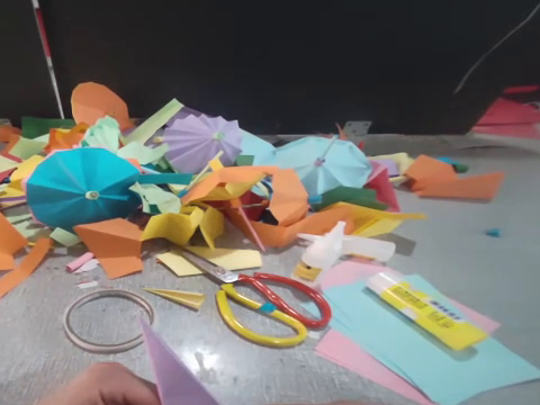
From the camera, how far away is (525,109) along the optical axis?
3.701ft

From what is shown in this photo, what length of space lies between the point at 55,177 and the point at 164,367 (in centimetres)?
31.3

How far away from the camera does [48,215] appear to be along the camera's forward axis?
369mm

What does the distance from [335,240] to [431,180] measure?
335 mm

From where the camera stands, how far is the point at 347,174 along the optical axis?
581 mm

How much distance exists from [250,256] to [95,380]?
27.9 cm

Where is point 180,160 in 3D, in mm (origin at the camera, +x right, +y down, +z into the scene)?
(-123, -81, 529)

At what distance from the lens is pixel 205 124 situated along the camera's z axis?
1.846ft

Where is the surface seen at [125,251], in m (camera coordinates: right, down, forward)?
(-0.156, 0.067, 0.383)

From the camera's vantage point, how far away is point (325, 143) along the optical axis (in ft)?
1.94

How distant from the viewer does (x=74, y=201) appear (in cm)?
37.5

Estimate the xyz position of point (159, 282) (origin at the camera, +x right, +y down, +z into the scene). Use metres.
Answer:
(-0.110, 0.108, 0.363)

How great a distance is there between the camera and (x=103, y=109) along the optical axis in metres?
0.65

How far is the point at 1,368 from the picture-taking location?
222 mm

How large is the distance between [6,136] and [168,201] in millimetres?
441

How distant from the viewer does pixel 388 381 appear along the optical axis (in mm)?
311

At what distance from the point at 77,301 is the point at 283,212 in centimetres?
26.0

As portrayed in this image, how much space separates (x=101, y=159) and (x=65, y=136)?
16.4cm
